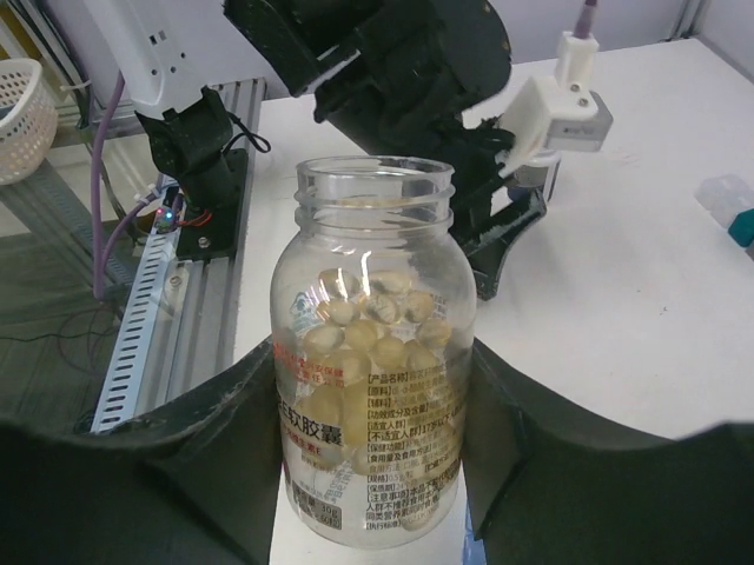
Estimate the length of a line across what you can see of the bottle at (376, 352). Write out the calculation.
Physical span ≈ 4.6 cm
Endpoints: (275, 352), (470, 352)
Span in pixels = 470 − 275 = 195 px
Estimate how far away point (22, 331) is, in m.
1.352
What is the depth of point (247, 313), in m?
0.468
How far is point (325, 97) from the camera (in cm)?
28.7
